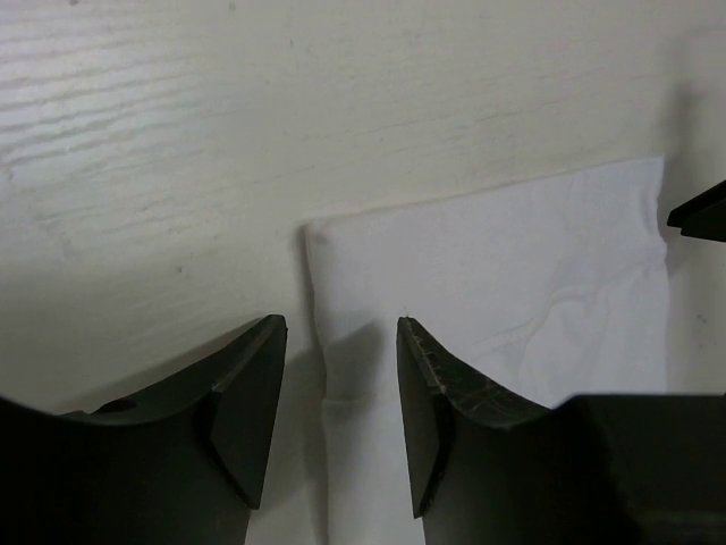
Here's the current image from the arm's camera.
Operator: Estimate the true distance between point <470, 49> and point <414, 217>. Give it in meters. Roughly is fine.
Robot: 0.09 m or so.
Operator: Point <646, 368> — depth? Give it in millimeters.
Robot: About 365 mm from the camera.
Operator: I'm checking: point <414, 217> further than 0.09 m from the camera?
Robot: Yep
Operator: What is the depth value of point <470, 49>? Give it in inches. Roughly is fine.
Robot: The depth is 8 in.
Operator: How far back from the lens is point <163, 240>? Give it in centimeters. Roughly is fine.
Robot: I'd estimate 13 cm.
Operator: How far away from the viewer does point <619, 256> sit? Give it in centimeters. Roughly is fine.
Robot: About 32 cm from the camera.
